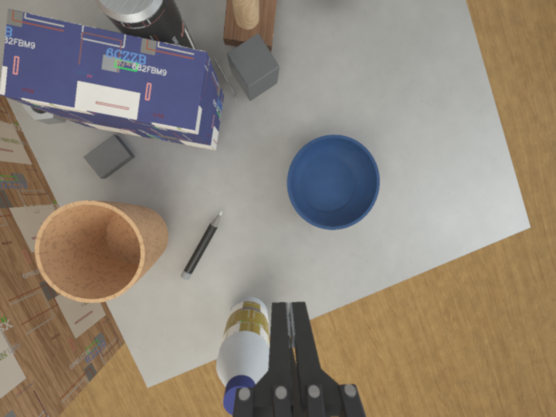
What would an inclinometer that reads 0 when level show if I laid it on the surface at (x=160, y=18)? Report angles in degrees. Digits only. 90
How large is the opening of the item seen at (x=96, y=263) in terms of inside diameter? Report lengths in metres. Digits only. 0.10
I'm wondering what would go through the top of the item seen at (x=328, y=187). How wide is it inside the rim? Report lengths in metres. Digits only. 0.12
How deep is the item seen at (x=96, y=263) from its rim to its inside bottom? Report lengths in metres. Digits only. 0.09
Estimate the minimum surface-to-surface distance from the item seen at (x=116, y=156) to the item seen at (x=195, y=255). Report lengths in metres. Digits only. 0.14
